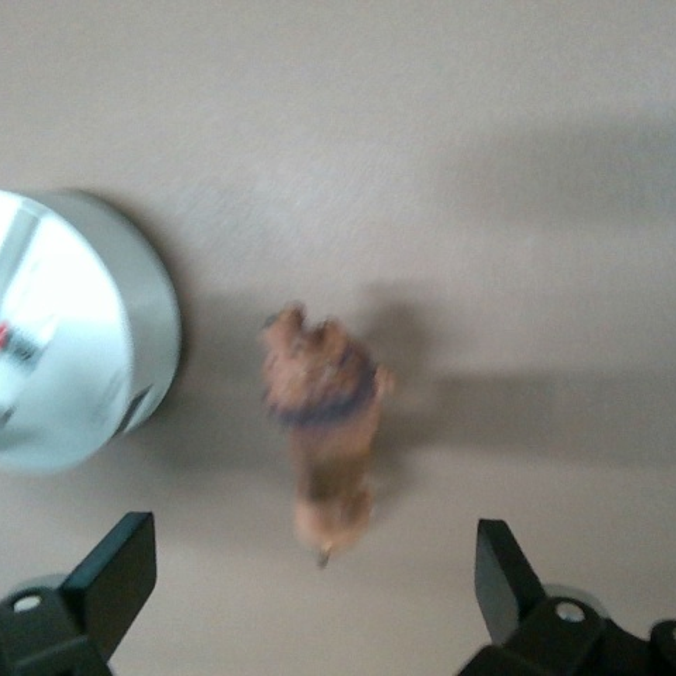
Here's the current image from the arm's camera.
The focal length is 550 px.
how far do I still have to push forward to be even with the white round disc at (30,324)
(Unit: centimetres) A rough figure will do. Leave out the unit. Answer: 6
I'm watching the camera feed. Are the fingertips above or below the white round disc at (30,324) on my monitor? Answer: Below
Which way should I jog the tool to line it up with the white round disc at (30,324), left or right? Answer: left
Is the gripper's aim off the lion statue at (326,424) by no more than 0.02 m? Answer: No
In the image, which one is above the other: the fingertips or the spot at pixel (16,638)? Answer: The fingertips
